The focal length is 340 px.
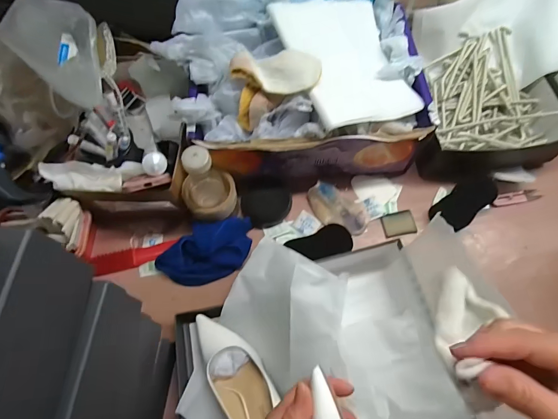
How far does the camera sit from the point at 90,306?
1.013 feet

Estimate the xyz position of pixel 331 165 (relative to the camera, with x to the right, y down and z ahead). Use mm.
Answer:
(98, -81, 635)

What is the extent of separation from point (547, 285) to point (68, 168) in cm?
83.9

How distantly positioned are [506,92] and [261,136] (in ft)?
1.667

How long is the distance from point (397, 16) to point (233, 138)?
0.394m

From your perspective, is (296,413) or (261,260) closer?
(296,413)

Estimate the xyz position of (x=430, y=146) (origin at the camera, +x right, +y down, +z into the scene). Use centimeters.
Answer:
(26.6, -11.1, 59.9)

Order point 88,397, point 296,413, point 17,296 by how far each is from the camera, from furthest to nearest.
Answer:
point 88,397 → point 296,413 → point 17,296

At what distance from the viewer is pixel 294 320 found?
454mm

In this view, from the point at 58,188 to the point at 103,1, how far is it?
362 millimetres

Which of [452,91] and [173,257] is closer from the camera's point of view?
[173,257]

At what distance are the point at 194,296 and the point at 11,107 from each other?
1.378ft

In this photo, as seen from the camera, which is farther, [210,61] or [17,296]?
[210,61]

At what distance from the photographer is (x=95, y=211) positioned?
0.600 meters

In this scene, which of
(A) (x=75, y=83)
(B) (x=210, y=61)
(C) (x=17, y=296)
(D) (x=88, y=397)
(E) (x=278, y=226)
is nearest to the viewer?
(C) (x=17, y=296)

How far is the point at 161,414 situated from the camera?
1.678 ft

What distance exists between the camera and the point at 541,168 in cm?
68.9

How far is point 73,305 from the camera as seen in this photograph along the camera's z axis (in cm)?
28.9

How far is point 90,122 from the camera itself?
0.571 m

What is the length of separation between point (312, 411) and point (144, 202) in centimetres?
43.6

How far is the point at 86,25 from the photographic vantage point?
46.7 centimetres

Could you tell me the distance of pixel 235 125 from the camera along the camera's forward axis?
21.86 inches

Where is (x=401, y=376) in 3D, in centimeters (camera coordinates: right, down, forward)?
(17.5, 23.8, 49.0)
